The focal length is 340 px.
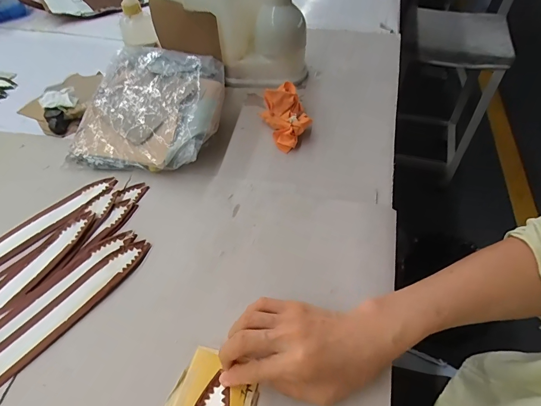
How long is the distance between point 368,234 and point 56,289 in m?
0.352

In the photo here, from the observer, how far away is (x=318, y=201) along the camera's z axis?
42.8 cm

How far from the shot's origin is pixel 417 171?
134.9 centimetres

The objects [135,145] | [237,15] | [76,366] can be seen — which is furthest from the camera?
[237,15]

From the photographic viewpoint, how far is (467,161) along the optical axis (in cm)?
131.4

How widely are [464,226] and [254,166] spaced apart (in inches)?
49.87

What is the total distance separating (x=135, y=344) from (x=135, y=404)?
0.173 feet

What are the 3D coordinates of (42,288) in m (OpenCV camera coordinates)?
(-0.251, 0.094, 0.372)

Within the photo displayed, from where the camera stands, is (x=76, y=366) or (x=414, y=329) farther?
(x=76, y=366)

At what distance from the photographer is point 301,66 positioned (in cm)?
60.2

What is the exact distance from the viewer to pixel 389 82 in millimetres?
562

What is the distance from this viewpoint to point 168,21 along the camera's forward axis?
56.0 cm

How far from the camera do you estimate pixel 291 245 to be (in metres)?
0.389

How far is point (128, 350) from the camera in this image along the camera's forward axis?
1.096 ft

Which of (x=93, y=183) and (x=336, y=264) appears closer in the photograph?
(x=336, y=264)

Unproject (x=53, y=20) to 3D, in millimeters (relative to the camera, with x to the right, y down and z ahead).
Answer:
(-523, -440, 815)

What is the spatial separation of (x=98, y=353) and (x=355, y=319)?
0.251 meters

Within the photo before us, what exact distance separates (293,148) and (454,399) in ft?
1.273

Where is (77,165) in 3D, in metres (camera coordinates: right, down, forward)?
(-0.285, -0.056, 0.499)

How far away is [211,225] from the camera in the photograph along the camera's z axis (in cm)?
41.9

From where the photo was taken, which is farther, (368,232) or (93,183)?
(93,183)

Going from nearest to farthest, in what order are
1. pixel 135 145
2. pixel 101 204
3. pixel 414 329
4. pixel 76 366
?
1. pixel 414 329
2. pixel 76 366
3. pixel 101 204
4. pixel 135 145

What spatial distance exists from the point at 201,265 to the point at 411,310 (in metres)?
0.221
